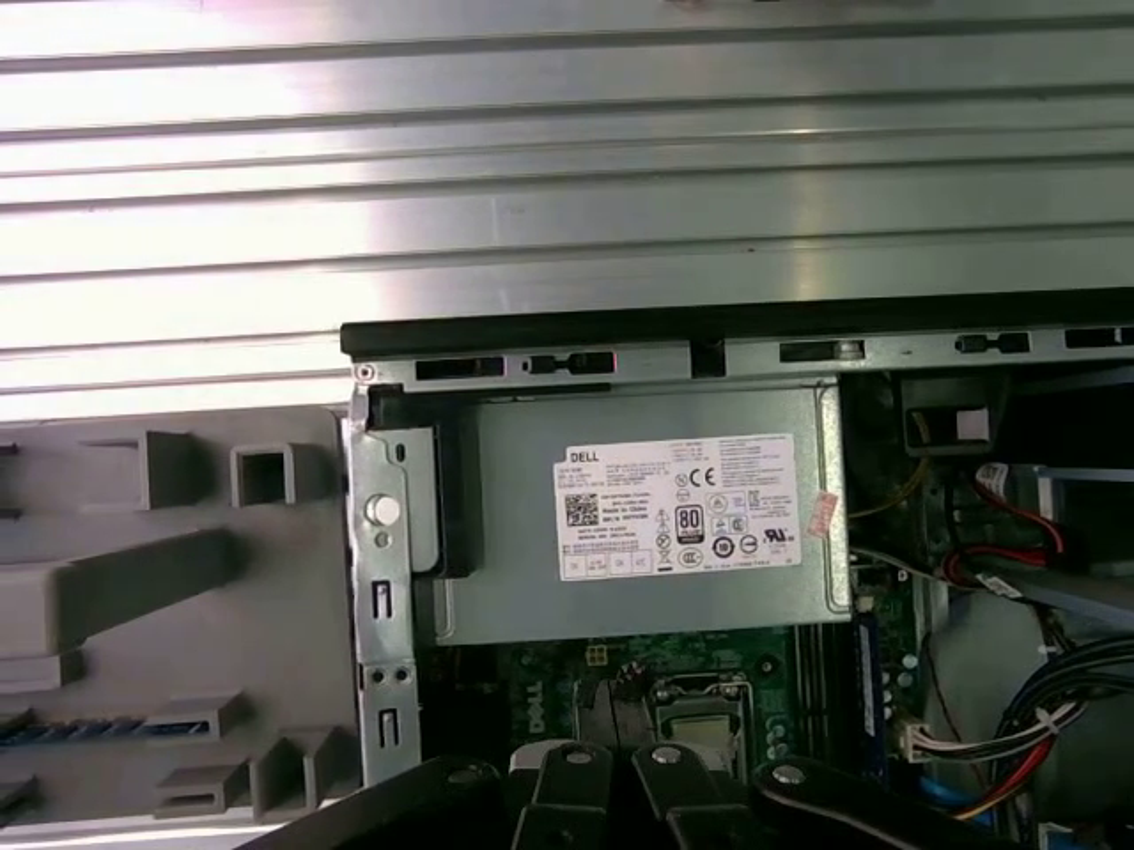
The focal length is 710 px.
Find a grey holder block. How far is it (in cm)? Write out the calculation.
Position in the image: (190, 792)
Edge pixels: (199, 766), (203, 816)
Size in the image = sqrt((203 - 199)^2 + (816 - 766)^2) = 50 px
Physical size: about 2.3 cm
Distance = focal length * physical size / size in the image = 710 * 2.3 / 50 = 32.7 cm
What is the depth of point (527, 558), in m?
0.222
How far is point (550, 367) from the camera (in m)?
0.213
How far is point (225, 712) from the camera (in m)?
0.352
